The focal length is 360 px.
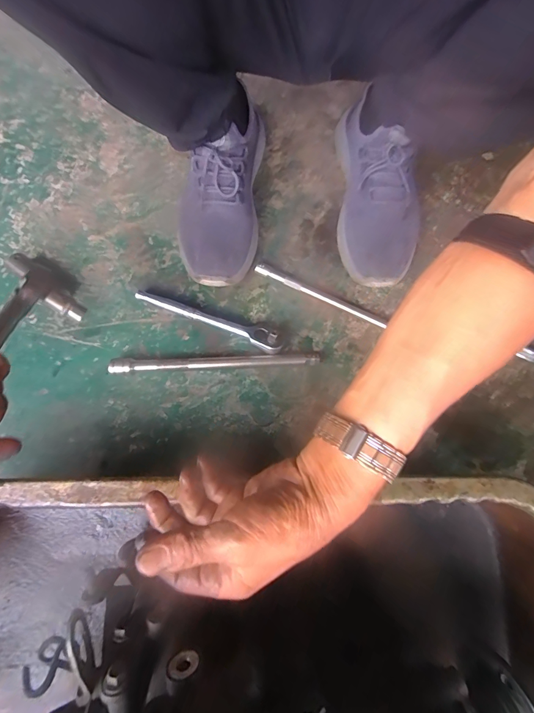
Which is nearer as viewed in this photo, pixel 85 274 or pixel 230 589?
pixel 230 589

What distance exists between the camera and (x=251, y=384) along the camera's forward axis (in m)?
0.442

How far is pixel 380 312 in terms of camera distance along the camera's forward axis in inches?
18.39

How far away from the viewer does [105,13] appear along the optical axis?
23.0 cm

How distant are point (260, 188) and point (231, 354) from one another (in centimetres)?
24.2

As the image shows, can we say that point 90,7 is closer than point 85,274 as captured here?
Yes

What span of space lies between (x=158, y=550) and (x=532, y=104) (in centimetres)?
39.6

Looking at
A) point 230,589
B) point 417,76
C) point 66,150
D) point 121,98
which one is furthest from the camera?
point 66,150

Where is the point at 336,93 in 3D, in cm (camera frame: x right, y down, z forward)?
(10.5, -39.6, 53.9)

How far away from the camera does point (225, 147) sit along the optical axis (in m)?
0.403

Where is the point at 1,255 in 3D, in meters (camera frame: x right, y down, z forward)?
(-0.349, -0.133, 0.470)

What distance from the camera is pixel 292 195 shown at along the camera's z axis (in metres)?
0.500

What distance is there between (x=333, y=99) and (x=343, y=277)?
293 millimetres

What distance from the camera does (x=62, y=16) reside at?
219 mm

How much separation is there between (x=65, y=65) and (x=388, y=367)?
658mm

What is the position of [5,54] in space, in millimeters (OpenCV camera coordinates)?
(-401, -462, 547)

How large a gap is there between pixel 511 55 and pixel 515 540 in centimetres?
42.0

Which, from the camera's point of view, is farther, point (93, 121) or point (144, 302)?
point (93, 121)

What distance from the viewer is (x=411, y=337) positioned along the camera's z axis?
21.2cm

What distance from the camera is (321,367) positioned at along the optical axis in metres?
0.445

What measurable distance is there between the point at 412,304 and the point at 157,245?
1.216 ft

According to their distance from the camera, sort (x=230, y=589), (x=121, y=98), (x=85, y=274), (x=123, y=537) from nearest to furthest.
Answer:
(x=230, y=589) → (x=121, y=98) → (x=123, y=537) → (x=85, y=274)

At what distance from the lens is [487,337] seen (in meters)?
0.194
